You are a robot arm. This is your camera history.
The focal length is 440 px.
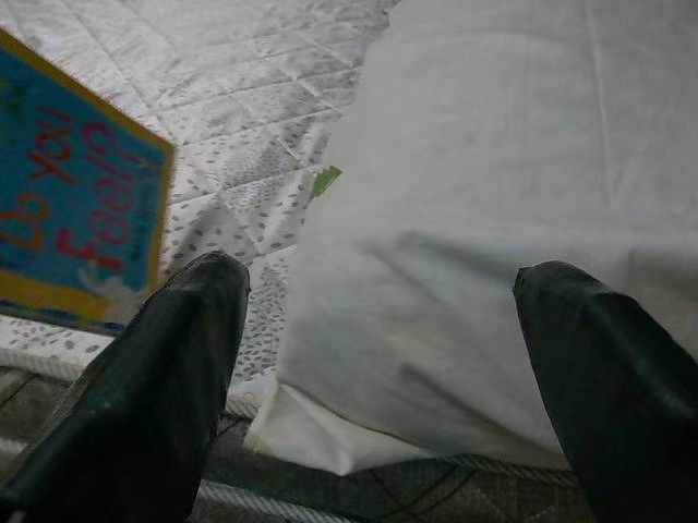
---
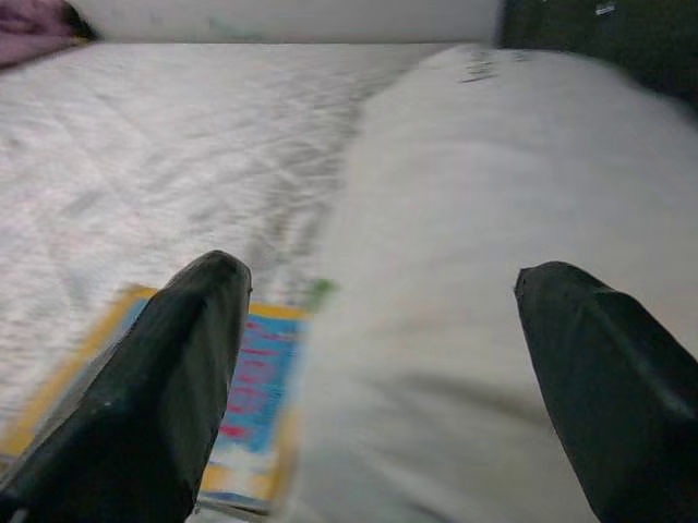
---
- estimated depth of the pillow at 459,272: 0.224 meters
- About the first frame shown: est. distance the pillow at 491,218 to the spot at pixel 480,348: 0.057 meters
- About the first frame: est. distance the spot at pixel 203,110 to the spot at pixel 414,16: 0.286 meters
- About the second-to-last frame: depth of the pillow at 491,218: 0.193 meters
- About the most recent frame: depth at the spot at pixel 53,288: 0.429 meters
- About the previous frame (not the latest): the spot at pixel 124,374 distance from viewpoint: 0.059 meters
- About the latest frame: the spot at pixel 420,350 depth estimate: 0.204 meters
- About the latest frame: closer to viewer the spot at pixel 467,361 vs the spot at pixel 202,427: The spot at pixel 202,427
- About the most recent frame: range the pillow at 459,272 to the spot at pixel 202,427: 0.172 meters
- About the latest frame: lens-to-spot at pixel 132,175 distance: 0.626 meters
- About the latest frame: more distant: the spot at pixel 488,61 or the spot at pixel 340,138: The spot at pixel 340,138
